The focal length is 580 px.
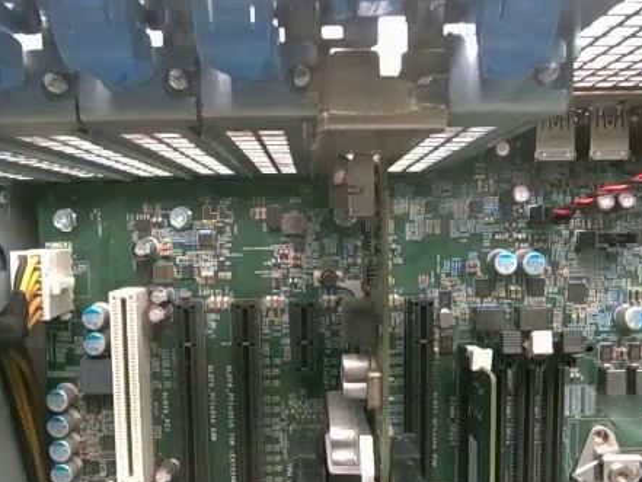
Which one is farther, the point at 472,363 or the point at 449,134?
the point at 472,363

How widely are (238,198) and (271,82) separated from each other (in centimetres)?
11.2

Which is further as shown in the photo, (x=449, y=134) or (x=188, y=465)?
(x=188, y=465)

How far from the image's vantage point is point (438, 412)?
0.678 ft

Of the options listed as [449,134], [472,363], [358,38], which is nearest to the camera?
[358,38]

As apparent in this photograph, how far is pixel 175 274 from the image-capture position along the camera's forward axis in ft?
0.672

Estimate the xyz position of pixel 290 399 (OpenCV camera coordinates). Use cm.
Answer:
(-1.1, 5.8, 20.6)

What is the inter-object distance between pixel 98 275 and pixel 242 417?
0.073m

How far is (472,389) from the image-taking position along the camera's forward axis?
0.632 ft

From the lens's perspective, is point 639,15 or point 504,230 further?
point 504,230

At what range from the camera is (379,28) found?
9.4cm

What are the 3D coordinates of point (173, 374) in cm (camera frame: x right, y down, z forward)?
(-5.3, 4.9, 20.5)

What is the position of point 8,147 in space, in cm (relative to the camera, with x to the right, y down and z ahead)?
(-6.5, -1.9, 11.8)

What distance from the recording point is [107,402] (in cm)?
20.5

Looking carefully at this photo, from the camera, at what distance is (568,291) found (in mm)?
205

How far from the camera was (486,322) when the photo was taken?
0.201m

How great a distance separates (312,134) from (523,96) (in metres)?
0.040

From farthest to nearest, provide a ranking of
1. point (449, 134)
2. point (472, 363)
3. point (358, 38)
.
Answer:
point (472, 363)
point (449, 134)
point (358, 38)

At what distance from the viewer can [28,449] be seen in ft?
0.645

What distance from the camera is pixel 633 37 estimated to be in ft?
0.410

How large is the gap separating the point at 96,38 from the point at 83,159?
0.222ft

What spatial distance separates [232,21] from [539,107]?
0.171 ft
